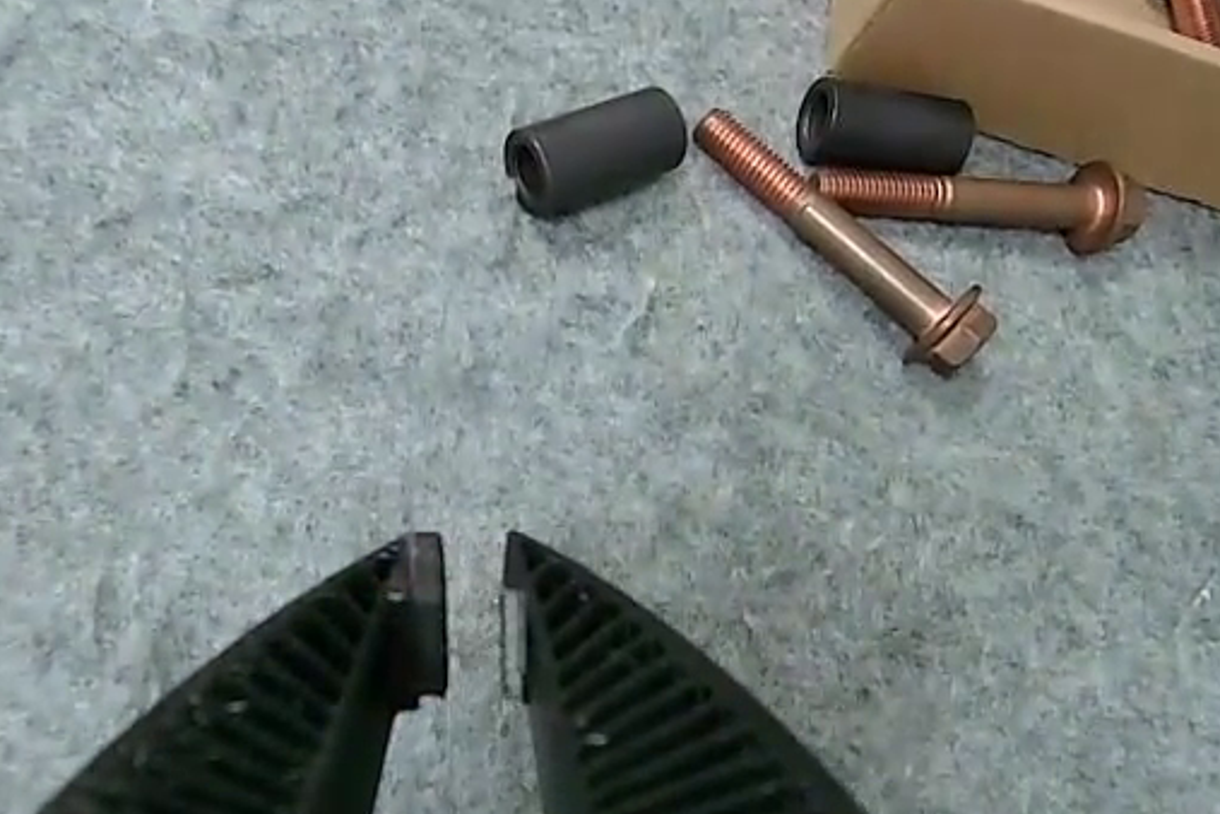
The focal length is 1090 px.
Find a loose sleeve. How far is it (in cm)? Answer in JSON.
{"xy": [595, 150], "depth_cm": 22.4}
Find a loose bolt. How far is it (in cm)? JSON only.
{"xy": [843, 242], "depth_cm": 22.6}
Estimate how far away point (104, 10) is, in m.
0.242
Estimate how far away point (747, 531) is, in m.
0.211
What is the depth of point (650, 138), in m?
0.228
